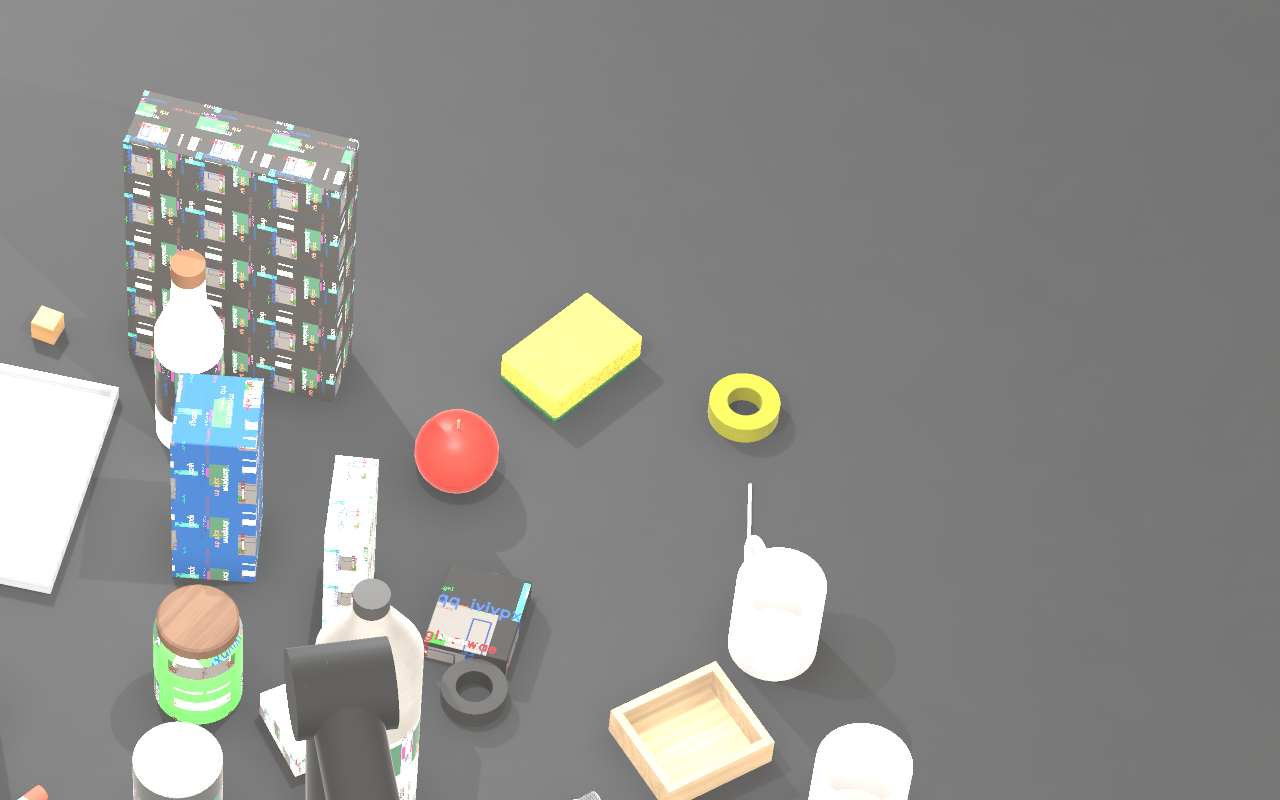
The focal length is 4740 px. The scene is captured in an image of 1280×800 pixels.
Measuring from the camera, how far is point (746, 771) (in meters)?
4.04

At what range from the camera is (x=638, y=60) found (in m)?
4.54

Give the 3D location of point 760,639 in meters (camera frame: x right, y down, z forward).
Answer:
(0.103, 0.205, 4.062)

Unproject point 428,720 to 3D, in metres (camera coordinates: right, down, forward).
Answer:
(-0.181, 0.274, 4.057)

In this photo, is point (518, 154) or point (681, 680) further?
point (518, 154)

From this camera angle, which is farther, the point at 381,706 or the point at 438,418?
the point at 438,418

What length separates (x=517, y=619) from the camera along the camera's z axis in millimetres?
4097

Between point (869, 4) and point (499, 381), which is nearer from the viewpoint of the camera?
point (499, 381)

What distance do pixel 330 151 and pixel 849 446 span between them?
1.847ft

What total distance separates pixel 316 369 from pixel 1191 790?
858 millimetres

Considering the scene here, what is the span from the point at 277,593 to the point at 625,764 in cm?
34.5

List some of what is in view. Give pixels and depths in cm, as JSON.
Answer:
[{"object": "mug", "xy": [776, 612], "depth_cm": 414.6}]

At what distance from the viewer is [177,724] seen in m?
3.90

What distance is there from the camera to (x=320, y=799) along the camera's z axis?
11.480ft

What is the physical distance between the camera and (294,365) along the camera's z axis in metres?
4.23

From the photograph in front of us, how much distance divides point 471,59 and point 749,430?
0.52 metres

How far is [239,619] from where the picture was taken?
4.00 m

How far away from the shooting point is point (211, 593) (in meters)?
3.99
